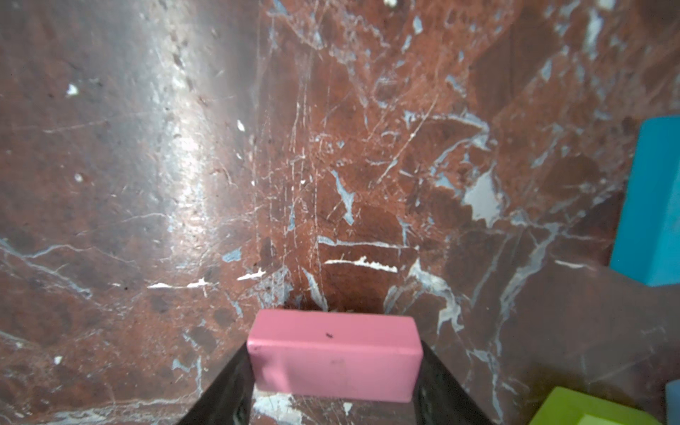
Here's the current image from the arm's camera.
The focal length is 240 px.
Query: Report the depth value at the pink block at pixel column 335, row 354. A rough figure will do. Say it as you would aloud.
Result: Eight centimetres.
